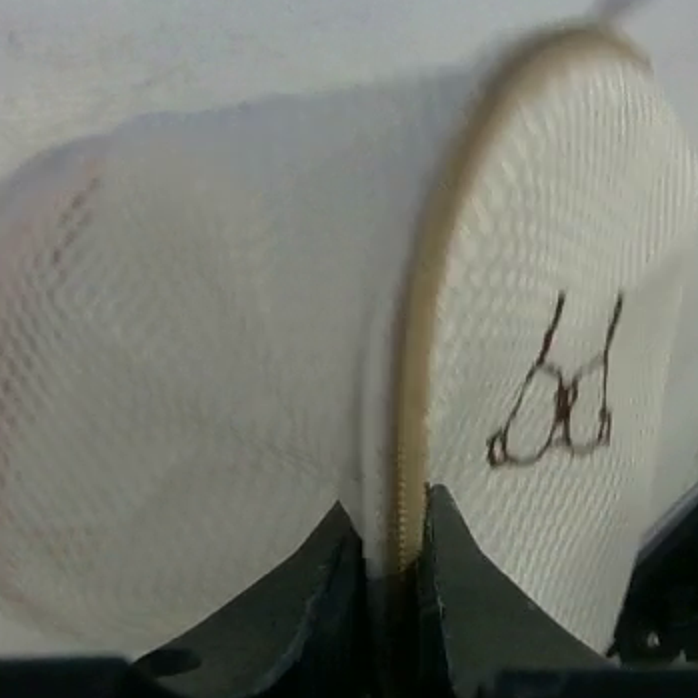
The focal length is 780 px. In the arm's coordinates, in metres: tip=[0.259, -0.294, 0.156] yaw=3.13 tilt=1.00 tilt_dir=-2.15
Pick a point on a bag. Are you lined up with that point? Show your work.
Bag: at (181, 351)
Spot straight below the gripper: (128, 407)
Offset right in the image ≈ -0.017 m (measured in the arm's xy plane; from this camera angle, the point appears right of the landing spot)
Offset up in the image ≈ 0.023 m
Image right, in the arm's axes = (cos(yaw), sin(yaw)) = (cos(3.13), sin(3.13)) = (-1.000, 0.012)
Image up, in the arm's axes = (-sin(yaw), cos(yaw)) = (-0.012, -1.000)
Move = offset right × image right + offset up × image up = -0.017 × (-1.000, 0.012) + 0.023 × (-0.012, -1.000) = (0.017, -0.023) m
Target = tip + move = (0.259, -0.294) + (0.017, -0.023) = (0.276, -0.317) m
Length of the move = √(0.017² + (-0.023)²) = 0.029 m
Lined up (within 0.02 m)? 0.029 ≥ 0.02, so no
